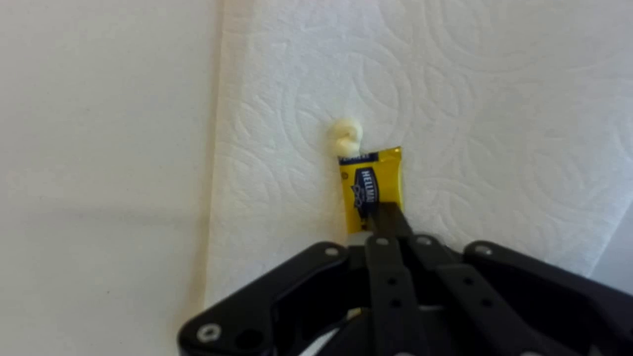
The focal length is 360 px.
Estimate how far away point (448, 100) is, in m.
0.154
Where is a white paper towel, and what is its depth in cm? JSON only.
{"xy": [486, 83], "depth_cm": 14.9}
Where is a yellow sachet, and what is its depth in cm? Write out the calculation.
Pixel: (370, 171)
Endpoints: (343, 194), (400, 186)
Size in pixels = sqrt((400 - 343)^2 + (194 - 186)^2) = 58 px
Actual size ≈ 2.6 cm
Distance from the camera = focal length * actual size / size in pixels = 360 * 2.6 / 58 = 16.1 cm
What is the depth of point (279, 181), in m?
0.172
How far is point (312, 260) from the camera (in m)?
0.114
